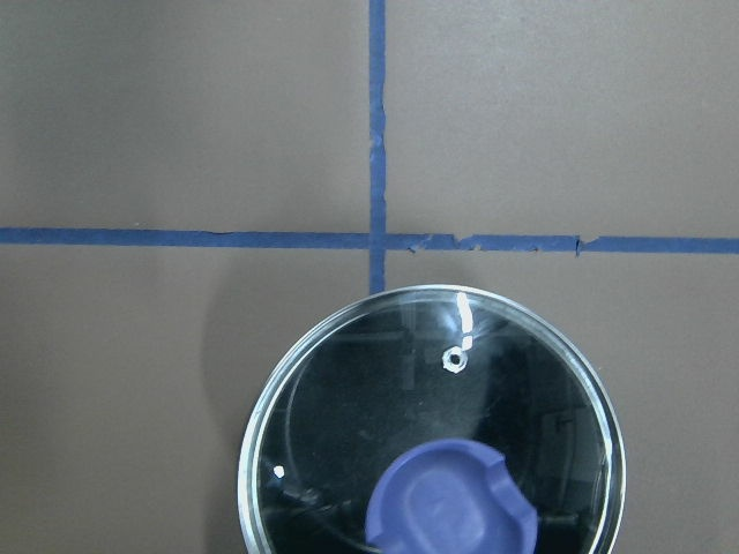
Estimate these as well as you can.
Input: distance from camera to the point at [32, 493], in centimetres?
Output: 32.1 cm
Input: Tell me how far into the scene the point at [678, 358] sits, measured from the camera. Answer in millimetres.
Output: 340 mm
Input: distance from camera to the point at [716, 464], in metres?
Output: 0.340 m
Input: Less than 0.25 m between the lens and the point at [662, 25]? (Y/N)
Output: N
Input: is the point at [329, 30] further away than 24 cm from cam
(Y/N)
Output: Y
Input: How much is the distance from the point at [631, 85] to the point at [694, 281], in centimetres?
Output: 13.0 cm
